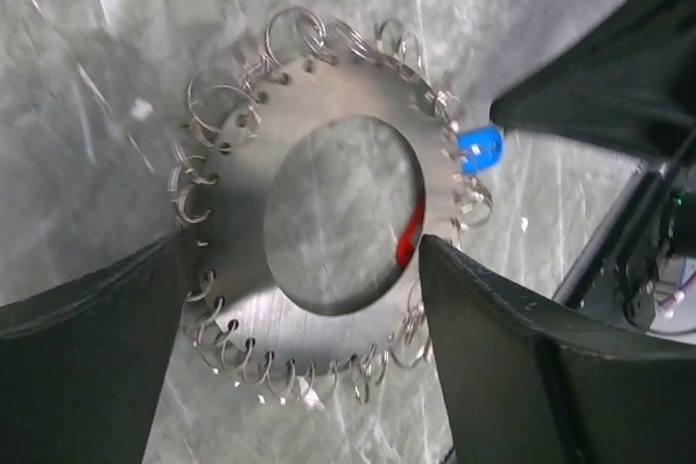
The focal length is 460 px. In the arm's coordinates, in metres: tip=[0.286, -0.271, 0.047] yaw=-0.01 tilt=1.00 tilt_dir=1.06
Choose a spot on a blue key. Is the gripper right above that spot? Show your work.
Blue key: pixel (482, 143)
Spot straight below the gripper: (253, 228)
Gap right in the picture ~ 0.134 m
Gap up in the picture ~ 0.036 m
Picture right, in the arm's axes = (cos(yaw), sin(yaw)) = (cos(-0.01), sin(-0.01)) = (1.000, -0.010)
Picture up, in the arm's axes = (-sin(yaw), cos(yaw)) = (0.010, 1.000)
Move = gap right * picture right + gap up * picture up = 0.134 * (1.000, -0.010) + 0.036 * (0.010, 1.000) = (0.134, 0.035) m
Goal = tip + move = (0.286, -0.271) + (0.134, 0.035) = (0.420, -0.236) m
Length of the move = sqrt(0.134**2 + 0.035**2) = 0.138 m
Lined up (within 0.02 m)? 0.138 >= 0.02, so no
